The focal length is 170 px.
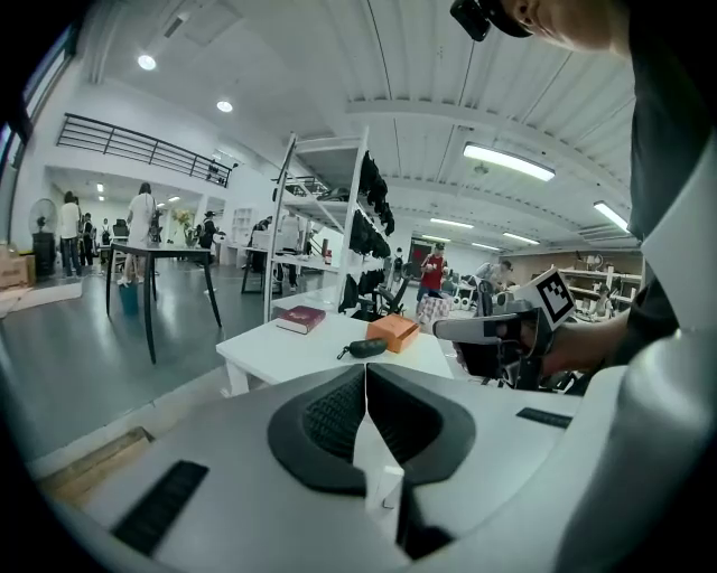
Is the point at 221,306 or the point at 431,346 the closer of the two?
the point at 431,346

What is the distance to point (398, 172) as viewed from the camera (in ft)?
9.594

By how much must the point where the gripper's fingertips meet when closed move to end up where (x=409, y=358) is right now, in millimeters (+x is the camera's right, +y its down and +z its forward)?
(191, 243, 506)

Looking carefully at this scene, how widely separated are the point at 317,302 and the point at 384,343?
0.960m

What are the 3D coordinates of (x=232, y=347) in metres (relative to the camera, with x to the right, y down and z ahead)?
(-0.441, 0.224, 0.488)

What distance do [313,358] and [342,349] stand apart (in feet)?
0.417

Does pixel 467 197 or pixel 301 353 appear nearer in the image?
pixel 301 353

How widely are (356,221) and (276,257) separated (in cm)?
65.2

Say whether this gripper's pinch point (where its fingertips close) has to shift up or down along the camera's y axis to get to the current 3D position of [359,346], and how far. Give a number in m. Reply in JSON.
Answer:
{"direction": "down", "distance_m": 0.171}

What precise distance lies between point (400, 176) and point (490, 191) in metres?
1.891

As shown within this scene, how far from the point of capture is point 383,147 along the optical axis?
2199 mm

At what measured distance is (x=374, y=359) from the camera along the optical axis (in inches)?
23.01

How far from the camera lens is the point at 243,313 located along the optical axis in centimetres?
175.4

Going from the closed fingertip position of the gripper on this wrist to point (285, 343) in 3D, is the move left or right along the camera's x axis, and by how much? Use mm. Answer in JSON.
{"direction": "left", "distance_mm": 291}

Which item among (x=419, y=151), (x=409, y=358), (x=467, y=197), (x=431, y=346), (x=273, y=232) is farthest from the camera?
(x=467, y=197)

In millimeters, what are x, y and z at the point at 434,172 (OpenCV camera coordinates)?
(1391, -2054, 2642)

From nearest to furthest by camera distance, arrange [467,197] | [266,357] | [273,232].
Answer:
[266,357], [273,232], [467,197]

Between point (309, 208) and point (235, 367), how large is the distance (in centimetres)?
119.1

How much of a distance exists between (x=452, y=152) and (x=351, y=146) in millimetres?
2008

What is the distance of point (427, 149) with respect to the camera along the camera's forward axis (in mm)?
2031

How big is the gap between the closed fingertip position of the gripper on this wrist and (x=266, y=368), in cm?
48.2

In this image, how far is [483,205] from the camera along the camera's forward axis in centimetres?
328.9

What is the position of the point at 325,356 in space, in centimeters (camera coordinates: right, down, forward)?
(-11.9, 26.1, 56.7)

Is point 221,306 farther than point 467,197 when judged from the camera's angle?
No

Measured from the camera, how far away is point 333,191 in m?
1.327

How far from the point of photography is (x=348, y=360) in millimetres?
562

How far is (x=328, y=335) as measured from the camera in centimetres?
72.8
